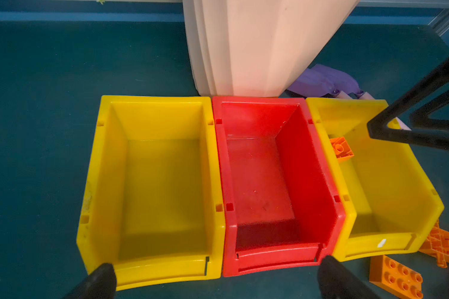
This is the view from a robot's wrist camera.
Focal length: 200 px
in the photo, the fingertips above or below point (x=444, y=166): below
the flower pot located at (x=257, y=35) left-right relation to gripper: right
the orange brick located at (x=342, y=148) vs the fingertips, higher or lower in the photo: higher
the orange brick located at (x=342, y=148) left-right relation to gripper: right
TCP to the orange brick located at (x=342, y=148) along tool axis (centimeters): 20.0
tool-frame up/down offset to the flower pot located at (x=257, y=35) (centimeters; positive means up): 9.3
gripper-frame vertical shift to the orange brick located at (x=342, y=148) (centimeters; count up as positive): -4.2
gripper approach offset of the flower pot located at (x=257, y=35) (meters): 0.151
